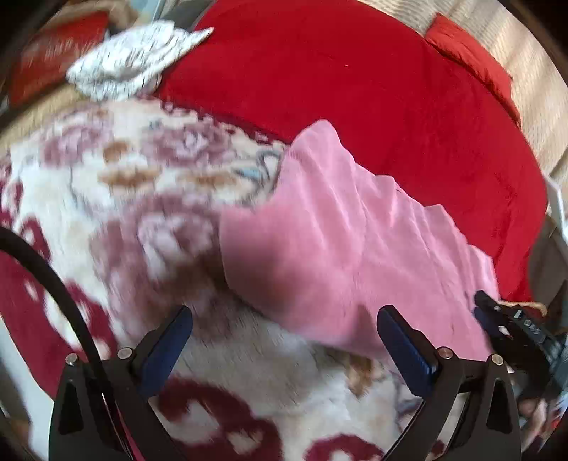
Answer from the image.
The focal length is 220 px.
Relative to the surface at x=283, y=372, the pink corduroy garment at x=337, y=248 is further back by 2.8 cm.
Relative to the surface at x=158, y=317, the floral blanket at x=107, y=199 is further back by 3.5 cm.
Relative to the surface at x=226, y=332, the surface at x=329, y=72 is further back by 23.2 cm.
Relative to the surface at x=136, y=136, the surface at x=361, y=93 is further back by 13.7 cm.
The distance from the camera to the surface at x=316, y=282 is 12.5 cm.
